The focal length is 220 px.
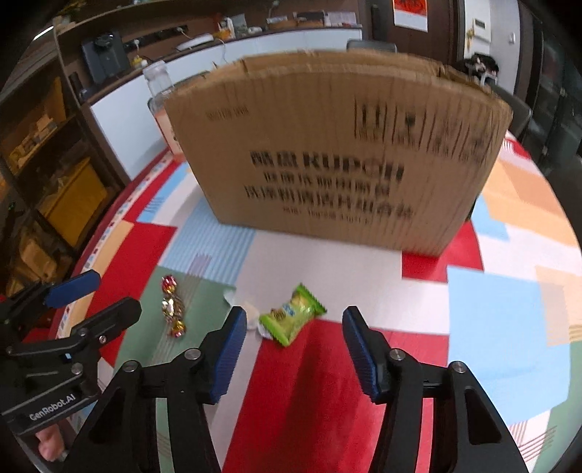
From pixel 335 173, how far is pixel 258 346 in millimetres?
138

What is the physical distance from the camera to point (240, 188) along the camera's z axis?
17.7 centimetres

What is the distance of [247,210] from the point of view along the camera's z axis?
0.20m

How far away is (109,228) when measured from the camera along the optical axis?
0.900ft

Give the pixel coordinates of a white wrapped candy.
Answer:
(251, 313)

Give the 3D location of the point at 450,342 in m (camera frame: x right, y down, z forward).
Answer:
(0.126, 0.074, 0.138)

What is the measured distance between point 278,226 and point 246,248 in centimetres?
3.8

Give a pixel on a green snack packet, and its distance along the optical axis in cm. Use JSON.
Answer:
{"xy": [293, 315], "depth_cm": 15.9}

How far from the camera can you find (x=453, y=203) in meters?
0.12

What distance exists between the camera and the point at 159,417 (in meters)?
0.13

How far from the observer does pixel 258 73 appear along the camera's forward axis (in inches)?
3.63

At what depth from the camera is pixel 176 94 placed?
0.361ft

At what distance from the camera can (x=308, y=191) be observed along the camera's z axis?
6.30 inches

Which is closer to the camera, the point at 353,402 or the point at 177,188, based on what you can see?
the point at 353,402

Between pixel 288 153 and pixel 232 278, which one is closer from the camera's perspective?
pixel 288 153

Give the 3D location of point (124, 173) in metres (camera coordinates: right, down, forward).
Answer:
(-0.745, -0.342, 0.735)

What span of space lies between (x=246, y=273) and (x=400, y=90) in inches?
7.19

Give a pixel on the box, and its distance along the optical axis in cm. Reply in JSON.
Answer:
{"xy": [338, 156], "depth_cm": 12.7}

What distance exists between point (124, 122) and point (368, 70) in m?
1.04
